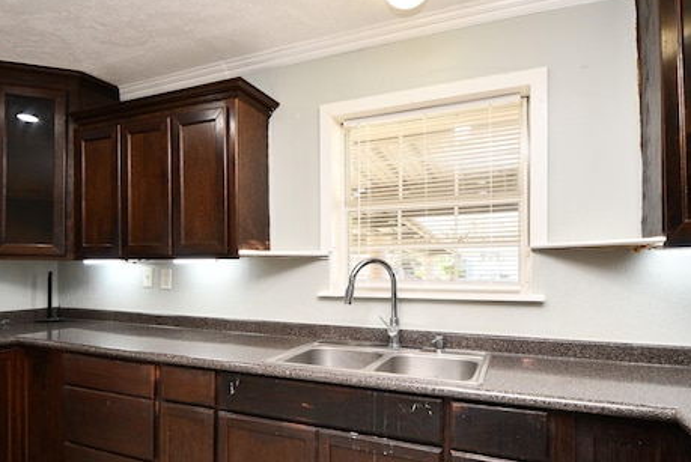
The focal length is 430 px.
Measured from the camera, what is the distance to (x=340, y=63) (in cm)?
239

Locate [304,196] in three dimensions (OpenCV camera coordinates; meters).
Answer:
(-0.23, -0.19, 2.40)

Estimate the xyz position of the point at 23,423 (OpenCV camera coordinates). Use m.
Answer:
(-1.79, 1.07, 2.26)

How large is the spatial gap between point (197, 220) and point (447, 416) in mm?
1554

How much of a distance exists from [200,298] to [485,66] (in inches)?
79.6

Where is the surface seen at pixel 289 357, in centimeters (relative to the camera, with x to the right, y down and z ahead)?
(-25, 57, 188)

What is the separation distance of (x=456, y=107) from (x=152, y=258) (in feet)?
5.85

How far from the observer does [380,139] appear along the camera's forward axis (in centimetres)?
235

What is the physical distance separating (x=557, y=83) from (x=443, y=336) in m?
1.24

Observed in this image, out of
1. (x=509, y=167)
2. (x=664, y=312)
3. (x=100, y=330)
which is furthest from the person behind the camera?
(x=100, y=330)

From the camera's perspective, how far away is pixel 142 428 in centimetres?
191

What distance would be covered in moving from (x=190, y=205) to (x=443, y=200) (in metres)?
1.31

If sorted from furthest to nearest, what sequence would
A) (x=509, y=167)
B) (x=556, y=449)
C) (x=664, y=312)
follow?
(x=509, y=167) > (x=664, y=312) > (x=556, y=449)

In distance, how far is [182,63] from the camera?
2.66m

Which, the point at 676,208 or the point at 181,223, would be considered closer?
the point at 676,208

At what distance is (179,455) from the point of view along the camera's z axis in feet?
5.98

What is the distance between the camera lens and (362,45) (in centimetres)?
233

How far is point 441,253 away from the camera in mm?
2193

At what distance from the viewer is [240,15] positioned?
216cm

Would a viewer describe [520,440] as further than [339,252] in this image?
No

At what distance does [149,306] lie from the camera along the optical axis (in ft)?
9.10

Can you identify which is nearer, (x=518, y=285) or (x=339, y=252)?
(x=518, y=285)

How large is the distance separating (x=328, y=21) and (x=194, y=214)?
46.5 inches
